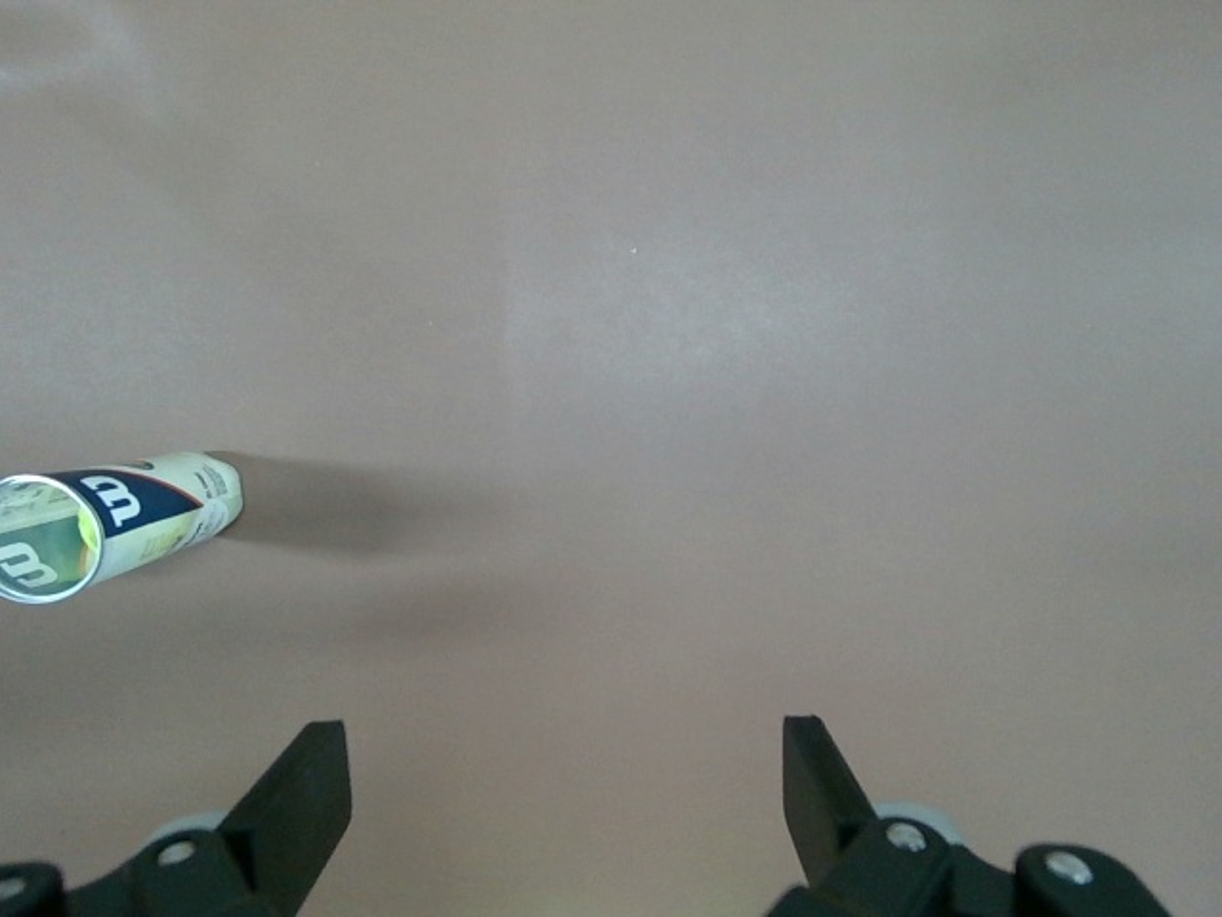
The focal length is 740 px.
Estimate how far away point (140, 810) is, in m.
0.65
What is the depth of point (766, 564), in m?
0.67
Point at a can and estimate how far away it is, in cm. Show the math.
Location: (149, 514)
Opposite edges: (110, 464), (125, 572)
Size in pixels = sqrt((125 - 110)^2 + (572 - 464)^2) = 109 px
Physical size: about 7.3 cm
Depth = focal length * physical size / size in pixels = 740 * 7.3 / 109 = 49.6 cm
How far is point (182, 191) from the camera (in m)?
0.60
